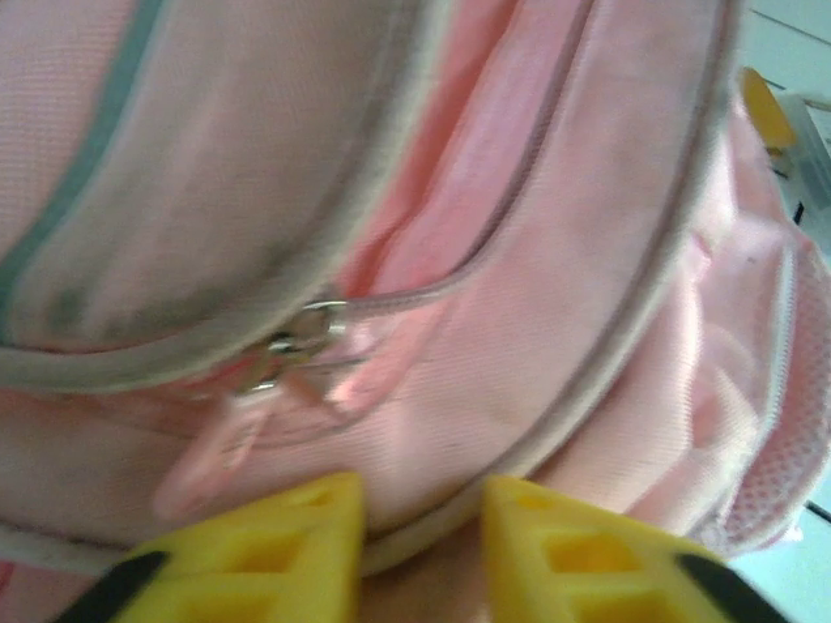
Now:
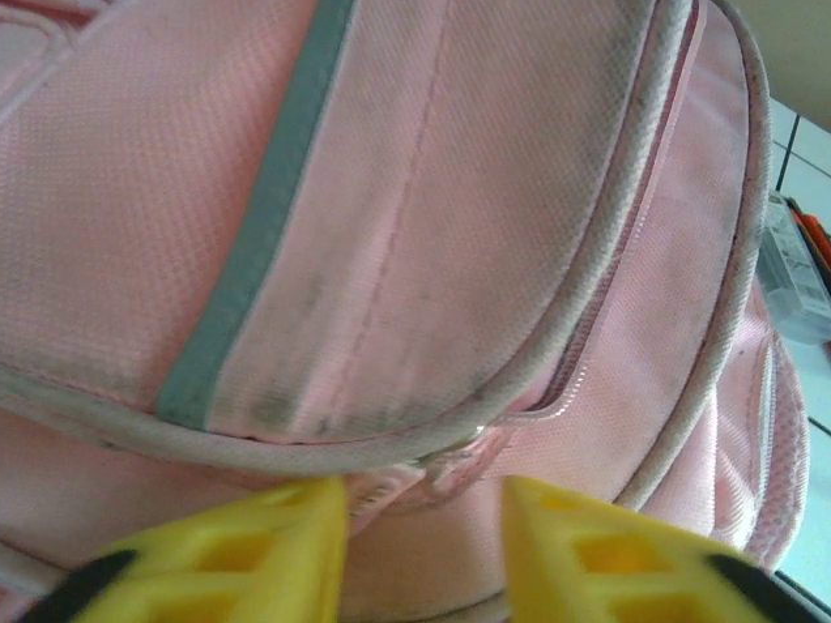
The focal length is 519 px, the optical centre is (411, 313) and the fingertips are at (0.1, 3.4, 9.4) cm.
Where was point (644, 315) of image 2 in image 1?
[586, 206]
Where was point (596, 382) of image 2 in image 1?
[531, 283]
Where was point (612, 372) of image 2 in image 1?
[549, 272]
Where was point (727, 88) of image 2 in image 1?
out of view
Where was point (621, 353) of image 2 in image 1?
[558, 249]
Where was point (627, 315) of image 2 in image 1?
[565, 207]
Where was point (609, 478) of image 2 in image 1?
[540, 390]
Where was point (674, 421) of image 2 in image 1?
[620, 323]
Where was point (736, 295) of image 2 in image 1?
[693, 174]
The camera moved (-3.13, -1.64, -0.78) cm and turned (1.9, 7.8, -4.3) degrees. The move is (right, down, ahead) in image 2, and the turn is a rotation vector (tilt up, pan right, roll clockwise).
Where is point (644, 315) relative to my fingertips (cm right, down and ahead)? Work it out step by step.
Same point in image 1: (586, 206)
Lens distortion: small
With the camera's turn undone = (586, 206) rotated by (-1.9, -7.8, 4.3) degrees = (516, 238)
Parallax in x = 516 - 644 = -128 px
Pixels from centre = 516 - 411 = 105 px
Depth = (focal length * move right - pixels from centre * move ahead) / parallax = (519 * (-3.13) - 105 * (-0.78)) / (-128) = (-1624.47 - (-81.9)) / (-128) = -1542.57 / (-128) = 12.1 cm
Right of the camera = (x - centre x) * depth / focal length = (644 - 411) * 12.1 / 519 = 5.4 cm
Down from the camera = (y - centre y) * depth / focal length = (315 - 313) * 12.1 / 519 = 0.0 cm
Offset = (right, down, depth) - fingertips = (5.4, 0.0, 12.1) - (0.1, 3.4, 9.4) = (5.3, -3.4, 2.7) cm
Between the fingers? no
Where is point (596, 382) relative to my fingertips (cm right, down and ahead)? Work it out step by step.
Same point in image 1: (531, 283)
Lens distortion: small
With the camera's turn undone = (531, 283) rotated by (-1.9, -7.8, 4.3) degrees = (460, 307)
Parallax in x = 460 - 596 = -136 px
Pixels from centre = 460 - 411 = 49 px
Depth = (focal length * move right - pixels from centre * move ahead) / parallax = (519 * (-3.13) - 49 * (-0.78)) / (-136) = (-1624.47 - (-38.22)) / (-136) = -1586.25 / (-136) = 11.7 cm
Right of the camera = (x - centre x) * depth / focal length = (596 - 411) * 11.7 / 519 = 4.2 cm
Down from the camera = (y - centre y) * depth / focal length = (382 - 313) * 11.7 / 519 = 1.6 cm
Offset = (right, down, depth) - fingertips = (4.2, 1.6, 11.7) - (0.1, 3.4, 9.4) = (4.1, -1.8, 2.3) cm
Between the fingers? no
